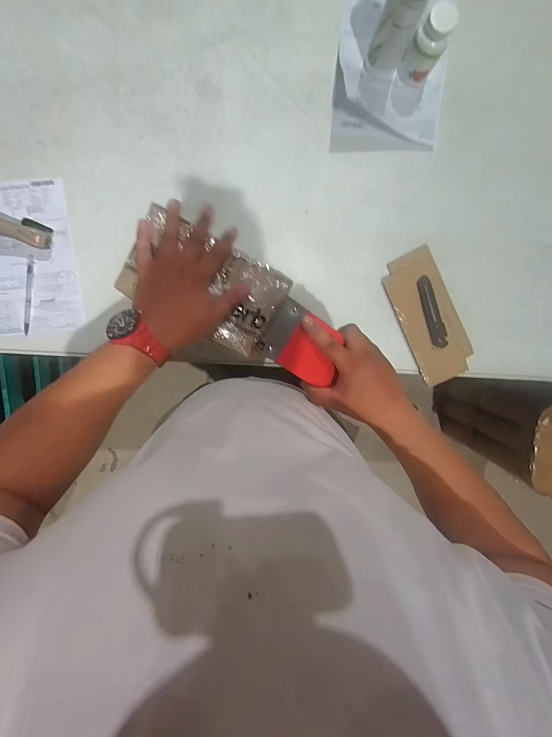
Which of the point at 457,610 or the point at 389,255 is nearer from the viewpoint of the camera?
the point at 457,610

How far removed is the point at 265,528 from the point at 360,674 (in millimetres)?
86

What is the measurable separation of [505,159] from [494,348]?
0.395 m

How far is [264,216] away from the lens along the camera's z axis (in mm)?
663

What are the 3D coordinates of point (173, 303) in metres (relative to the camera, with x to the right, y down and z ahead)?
(-0.115, -0.073, 0.363)

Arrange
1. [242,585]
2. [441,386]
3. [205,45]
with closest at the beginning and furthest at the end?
[242,585] < [205,45] < [441,386]

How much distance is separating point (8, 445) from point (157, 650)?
0.859 ft

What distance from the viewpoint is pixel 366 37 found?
2.008ft

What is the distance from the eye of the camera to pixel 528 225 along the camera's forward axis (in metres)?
0.680

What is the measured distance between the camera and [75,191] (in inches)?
25.04

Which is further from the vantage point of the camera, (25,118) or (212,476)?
(25,118)

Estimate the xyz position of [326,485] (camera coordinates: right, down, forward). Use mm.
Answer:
(41, 94, 260)

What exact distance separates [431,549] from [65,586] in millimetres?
219

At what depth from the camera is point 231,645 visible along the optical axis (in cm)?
14.9

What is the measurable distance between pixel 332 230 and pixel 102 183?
464 mm

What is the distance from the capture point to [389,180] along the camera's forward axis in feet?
2.121

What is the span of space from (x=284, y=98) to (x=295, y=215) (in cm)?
21.9

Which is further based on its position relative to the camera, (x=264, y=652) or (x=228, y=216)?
(x=228, y=216)

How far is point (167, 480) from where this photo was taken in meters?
0.230

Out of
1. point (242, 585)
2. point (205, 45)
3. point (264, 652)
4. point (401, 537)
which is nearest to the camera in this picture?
point (264, 652)

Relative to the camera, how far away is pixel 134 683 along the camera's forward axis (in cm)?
13.4

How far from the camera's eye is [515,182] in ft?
2.216

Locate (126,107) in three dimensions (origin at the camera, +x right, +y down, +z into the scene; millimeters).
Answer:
(-289, -504, 623)
